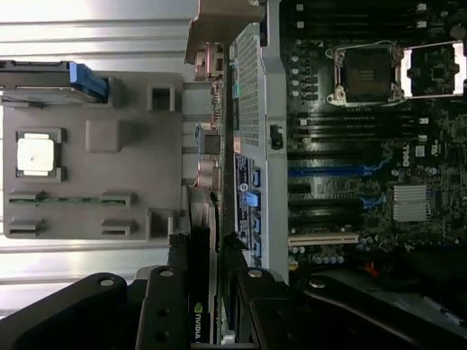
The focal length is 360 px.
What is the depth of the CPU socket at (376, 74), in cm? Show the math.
True span ≈ 7.9 cm
Edges: (335, 75), (400, 74)
Span in pixels = sqrt((400 - 335)^2 + (75 - 74)^2) = 65 px
Distance = focal length * true span / span in pixels = 360 * 7.9 / 65 = 43.8 cm
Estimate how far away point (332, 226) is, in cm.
43.4
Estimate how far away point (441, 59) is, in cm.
43.1
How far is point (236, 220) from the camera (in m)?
0.433
